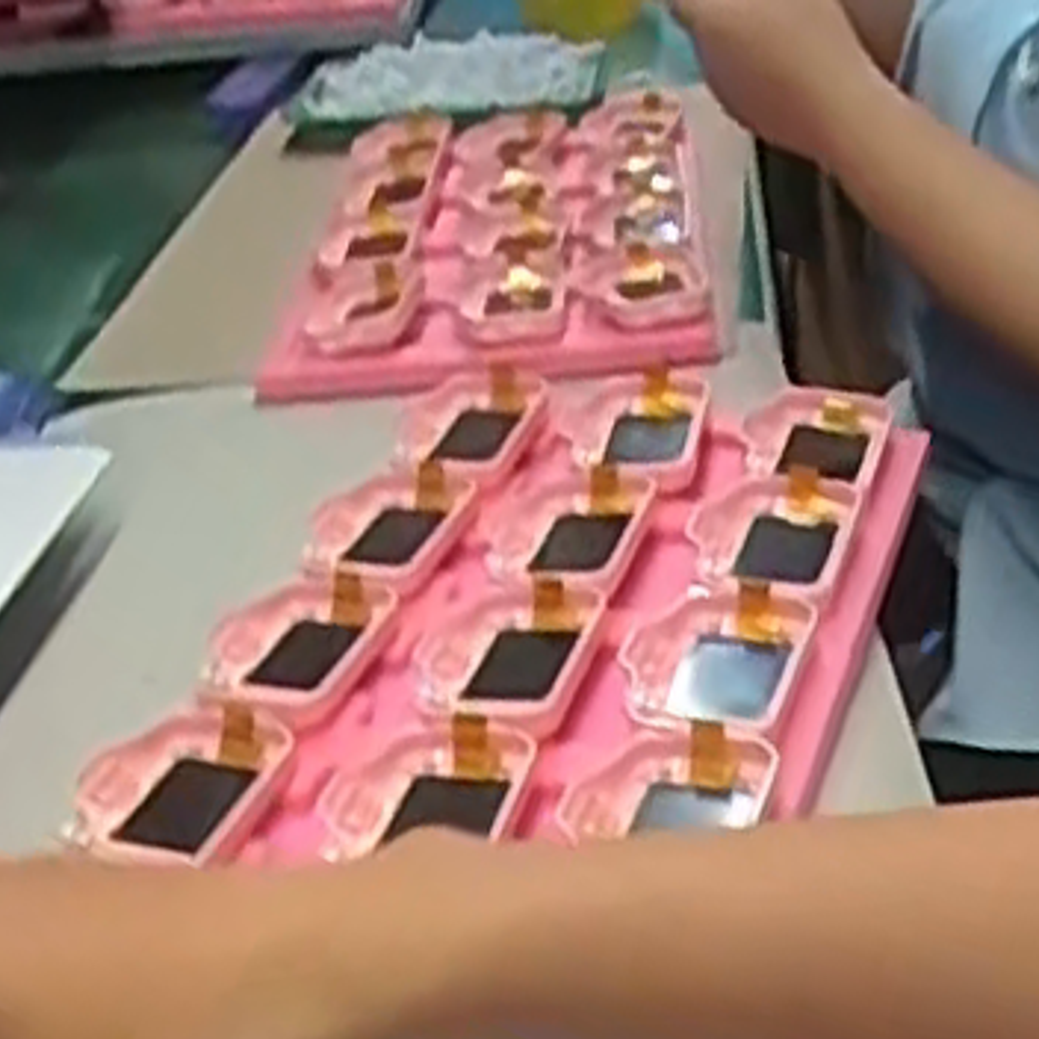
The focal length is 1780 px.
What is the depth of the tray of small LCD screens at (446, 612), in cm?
67.5
